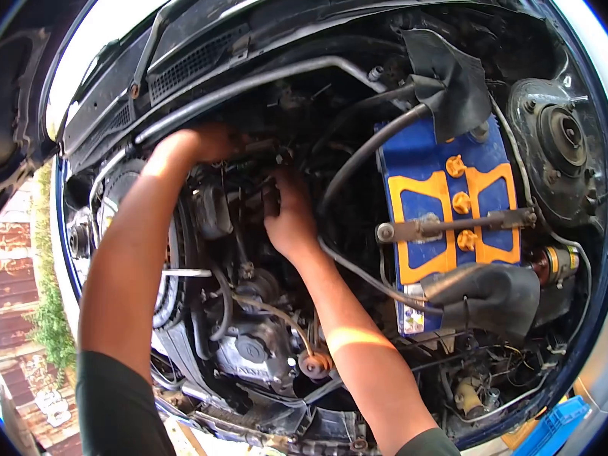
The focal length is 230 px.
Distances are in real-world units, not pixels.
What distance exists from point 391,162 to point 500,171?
139 millimetres

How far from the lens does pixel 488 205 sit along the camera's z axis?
0.20m

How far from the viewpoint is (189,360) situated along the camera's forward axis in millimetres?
348

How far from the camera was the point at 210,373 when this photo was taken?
0.37 metres

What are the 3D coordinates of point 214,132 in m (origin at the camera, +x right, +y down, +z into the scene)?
(-0.130, -0.138, 0.302)

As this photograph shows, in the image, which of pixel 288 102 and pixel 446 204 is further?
pixel 288 102

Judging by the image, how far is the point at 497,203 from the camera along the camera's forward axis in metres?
0.20

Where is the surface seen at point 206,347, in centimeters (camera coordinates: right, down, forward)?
(-16.2, 20.1, 33.0)

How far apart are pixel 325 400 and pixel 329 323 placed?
0.34 meters

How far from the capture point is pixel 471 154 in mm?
207

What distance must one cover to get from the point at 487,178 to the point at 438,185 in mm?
66

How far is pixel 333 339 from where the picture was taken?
0.28 m

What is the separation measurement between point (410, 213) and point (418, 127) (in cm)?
10.0

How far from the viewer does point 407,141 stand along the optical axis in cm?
23.1

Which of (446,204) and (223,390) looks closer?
(446,204)

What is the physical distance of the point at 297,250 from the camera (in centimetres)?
32.3

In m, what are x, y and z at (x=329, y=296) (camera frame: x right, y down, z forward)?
(0.033, 0.090, 0.297)

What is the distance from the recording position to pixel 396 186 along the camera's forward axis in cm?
23.5

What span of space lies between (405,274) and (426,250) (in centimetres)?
3.4

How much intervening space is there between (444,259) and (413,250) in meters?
0.04
